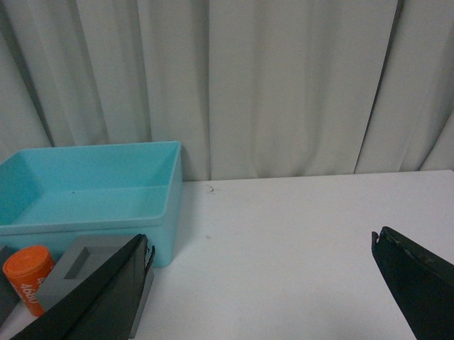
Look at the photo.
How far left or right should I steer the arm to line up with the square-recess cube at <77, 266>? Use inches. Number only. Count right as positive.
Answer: -7.3
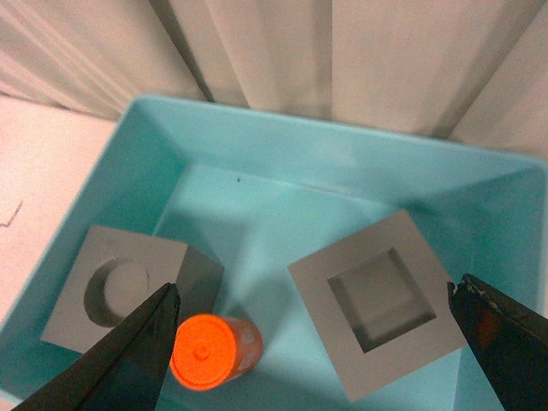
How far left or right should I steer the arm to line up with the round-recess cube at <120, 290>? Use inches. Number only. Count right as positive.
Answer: -5.0
